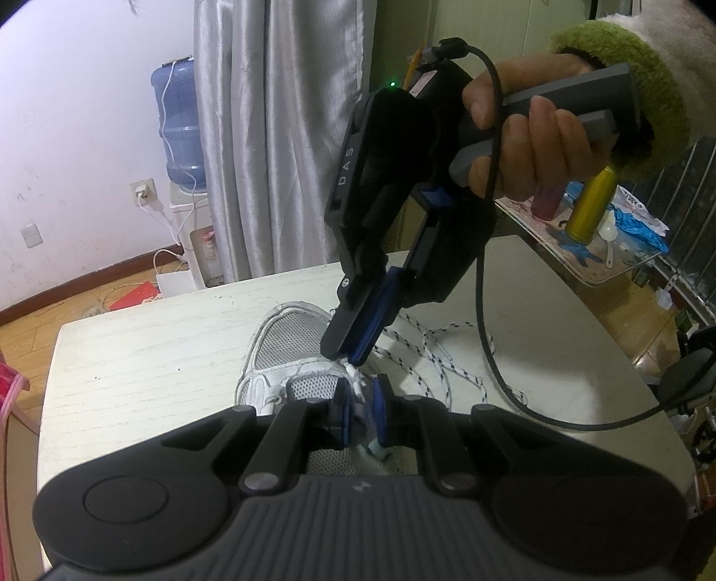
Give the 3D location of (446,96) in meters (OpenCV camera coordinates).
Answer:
(0.054, -0.128, 0.175)

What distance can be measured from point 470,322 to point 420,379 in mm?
88

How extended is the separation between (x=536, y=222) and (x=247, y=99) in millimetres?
692

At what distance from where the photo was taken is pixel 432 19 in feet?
1.879

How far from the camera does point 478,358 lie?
0.913 ft

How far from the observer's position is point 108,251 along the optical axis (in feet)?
3.316

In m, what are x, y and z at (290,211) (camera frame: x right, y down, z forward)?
(-0.171, -0.226, 0.794)

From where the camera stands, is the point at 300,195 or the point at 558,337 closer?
the point at 558,337

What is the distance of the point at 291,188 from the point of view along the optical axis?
0.751m

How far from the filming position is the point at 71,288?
994 millimetres

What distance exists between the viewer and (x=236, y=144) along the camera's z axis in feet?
2.257

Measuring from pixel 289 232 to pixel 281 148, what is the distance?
0.741 ft

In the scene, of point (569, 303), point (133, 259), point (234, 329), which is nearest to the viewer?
point (234, 329)

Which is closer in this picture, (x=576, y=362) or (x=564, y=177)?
(x=564, y=177)

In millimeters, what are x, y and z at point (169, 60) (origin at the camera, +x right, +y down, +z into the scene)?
(-575, -732, 687)

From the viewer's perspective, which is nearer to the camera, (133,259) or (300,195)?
(300,195)

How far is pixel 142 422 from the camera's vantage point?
0.665 ft

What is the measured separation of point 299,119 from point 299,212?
0.263 m

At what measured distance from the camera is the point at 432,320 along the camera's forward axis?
30.7 centimetres

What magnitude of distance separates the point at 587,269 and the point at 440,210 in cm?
57.4

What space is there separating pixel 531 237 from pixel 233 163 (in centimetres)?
74.0

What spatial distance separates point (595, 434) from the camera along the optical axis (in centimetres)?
22.8

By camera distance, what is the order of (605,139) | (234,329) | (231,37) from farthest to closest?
(231,37), (234,329), (605,139)
